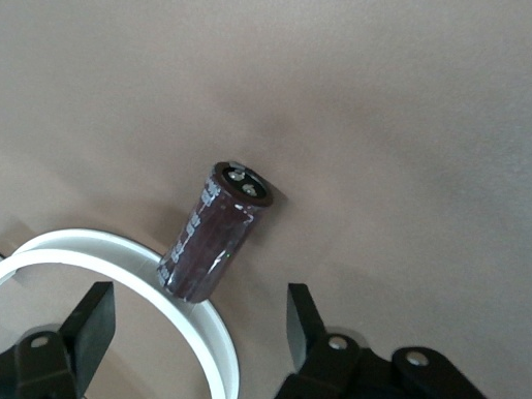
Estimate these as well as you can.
1. Setting something down next to the dark capacitor at column 215, row 232 but not between the white curved clip at column 134, row 266 and the dark capacitor at column 215, row 232, which side of the dark capacitor at column 215, row 232 should it go, left or right?
right
2. If the gripper drifted off the white curved clip at column 134, row 266 and ended up over the dark capacitor at column 215, row 232, which way did it drift, left or right?
right
